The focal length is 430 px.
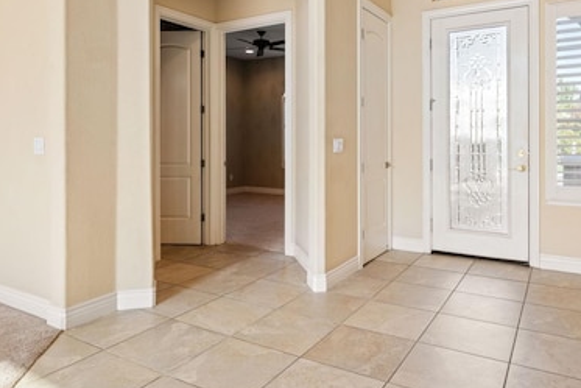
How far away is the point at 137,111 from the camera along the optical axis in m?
3.08

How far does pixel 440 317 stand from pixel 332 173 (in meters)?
1.31

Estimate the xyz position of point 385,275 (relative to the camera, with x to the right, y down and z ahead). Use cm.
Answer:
(86, 70, 392)

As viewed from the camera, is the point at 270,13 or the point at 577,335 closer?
the point at 577,335

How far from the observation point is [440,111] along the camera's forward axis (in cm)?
428

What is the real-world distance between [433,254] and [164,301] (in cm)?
266

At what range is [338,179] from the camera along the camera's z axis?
11.9 ft

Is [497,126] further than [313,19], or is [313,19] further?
[497,126]

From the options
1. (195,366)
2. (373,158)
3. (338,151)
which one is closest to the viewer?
(195,366)

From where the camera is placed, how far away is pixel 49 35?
282 cm

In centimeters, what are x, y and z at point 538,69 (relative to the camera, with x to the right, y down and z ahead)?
(227, -115, 371)

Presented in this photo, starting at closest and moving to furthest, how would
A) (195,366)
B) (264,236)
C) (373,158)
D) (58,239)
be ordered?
(195,366), (58,239), (373,158), (264,236)

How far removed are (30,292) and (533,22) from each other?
468cm

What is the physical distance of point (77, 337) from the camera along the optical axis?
285 cm

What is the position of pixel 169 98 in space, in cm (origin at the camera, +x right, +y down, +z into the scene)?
(-136, -109, 479)

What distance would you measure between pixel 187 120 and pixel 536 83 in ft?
11.7

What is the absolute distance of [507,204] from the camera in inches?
160

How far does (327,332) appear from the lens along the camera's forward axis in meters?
2.83

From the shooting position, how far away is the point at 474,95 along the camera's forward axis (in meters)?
4.09

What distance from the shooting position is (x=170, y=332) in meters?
2.88

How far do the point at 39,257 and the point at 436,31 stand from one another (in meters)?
4.00

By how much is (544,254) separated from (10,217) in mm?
4471

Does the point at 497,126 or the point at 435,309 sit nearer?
the point at 435,309
